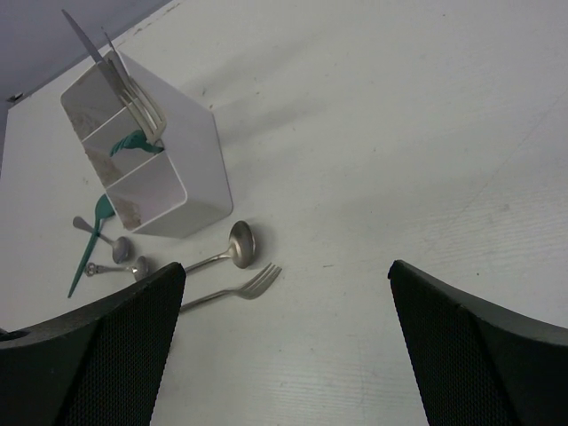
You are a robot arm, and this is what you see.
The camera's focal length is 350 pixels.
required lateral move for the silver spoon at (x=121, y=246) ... Left
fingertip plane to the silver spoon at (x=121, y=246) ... 18.3 cm
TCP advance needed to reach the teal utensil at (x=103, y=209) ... 24.7 cm
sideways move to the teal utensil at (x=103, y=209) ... 26.9 cm to the left
